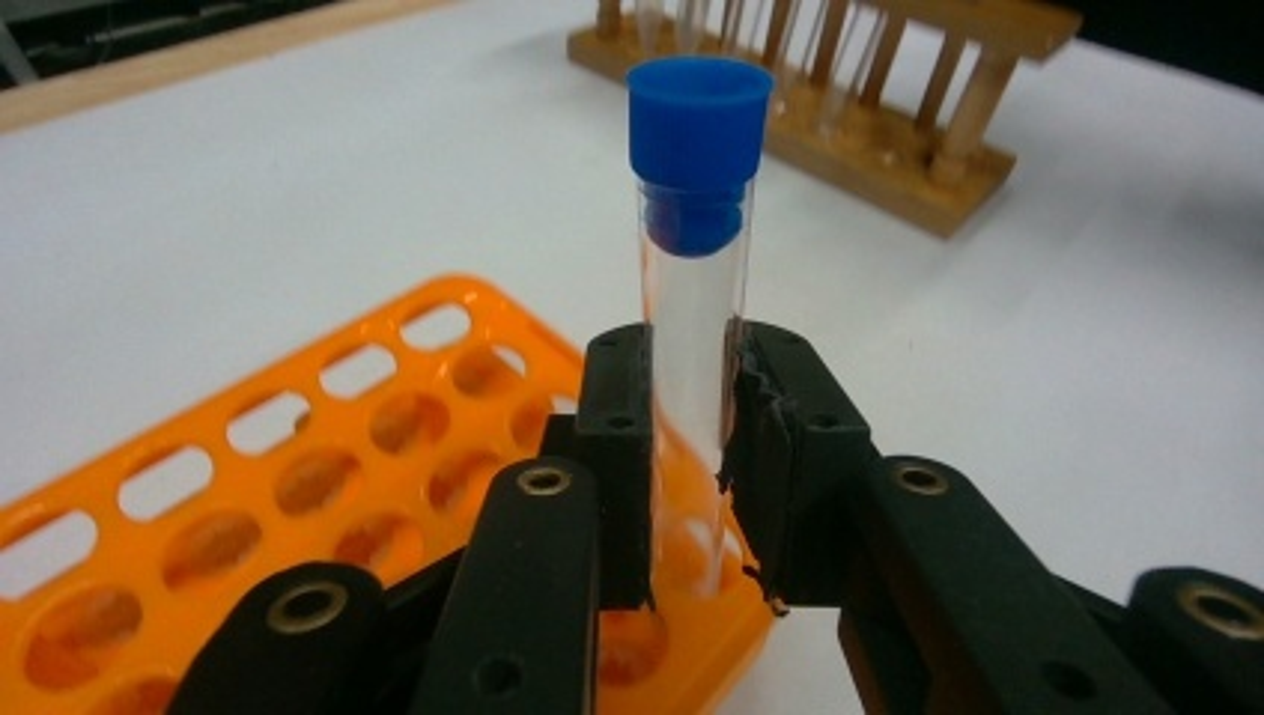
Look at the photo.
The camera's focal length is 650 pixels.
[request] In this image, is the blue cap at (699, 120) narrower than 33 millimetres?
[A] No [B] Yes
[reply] B
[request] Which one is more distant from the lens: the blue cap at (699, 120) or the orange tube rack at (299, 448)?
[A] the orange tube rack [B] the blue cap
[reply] A
